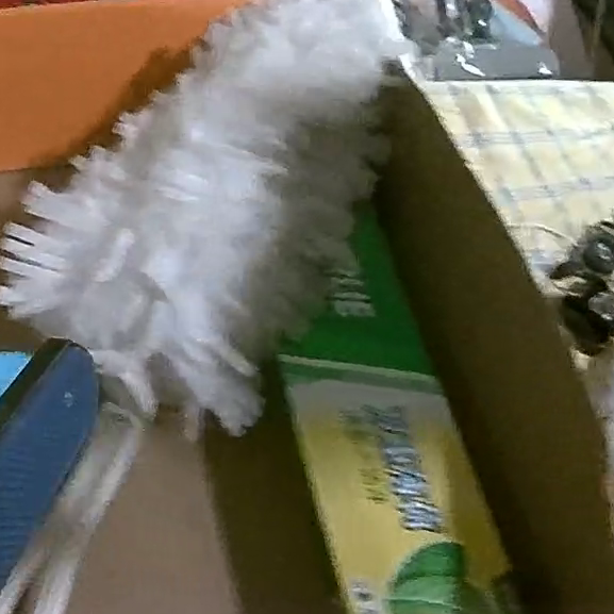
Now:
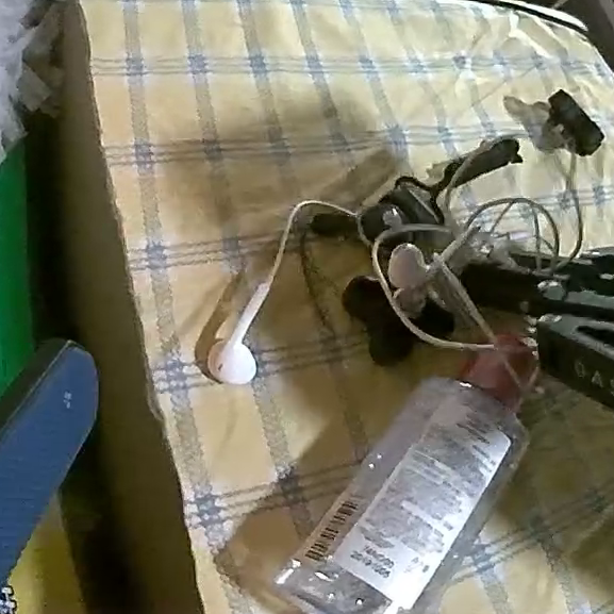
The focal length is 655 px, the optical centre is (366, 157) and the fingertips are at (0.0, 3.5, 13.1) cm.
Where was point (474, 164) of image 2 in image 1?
out of view
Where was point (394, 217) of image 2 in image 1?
[603, 251]
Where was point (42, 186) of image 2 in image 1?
[384, 217]
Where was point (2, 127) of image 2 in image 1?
[363, 180]
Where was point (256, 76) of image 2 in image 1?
[479, 147]
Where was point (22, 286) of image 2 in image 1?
[393, 280]
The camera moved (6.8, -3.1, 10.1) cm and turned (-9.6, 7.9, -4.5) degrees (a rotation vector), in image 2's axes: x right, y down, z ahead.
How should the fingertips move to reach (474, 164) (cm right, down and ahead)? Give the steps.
Match in image 1: out of view, so can't triangulate
Depth: about 30.9 cm
Right of the camera = (x - centre x) * depth / focal length = (474 - 366) * 30.9 / 655 = 5.1 cm
Down from the camera = (y - centre y) * depth / focal length = (164 - 157) * 30.9 / 655 = 0.3 cm
Offset = (right, down, depth) - fingertips = (5.1, 0.3, 30.9) - (0.0, 3.5, 13.1) = (5.1, -3.2, 17.8) cm
Would closing now pinch that exact spot? no
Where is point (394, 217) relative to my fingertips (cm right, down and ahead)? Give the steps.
Match in image 1: (603, 251)
Lens distortion: too large to triangulate
Depth: about 27.0 cm
Right of the camera = (x - centre x) * depth / focal length = (394 - 366) * 27.0 / 655 = 1.2 cm
Down from the camera = (y - centre y) * depth / focal length = (217 - 157) * 27.0 / 655 = 2.5 cm
Offset = (right, down, depth) - fingertips = (1.2, 2.5, 27.0) - (0.0, 3.5, 13.1) = (1.2, -1.0, 13.9) cm
Would closing now pinch that exact spot? no
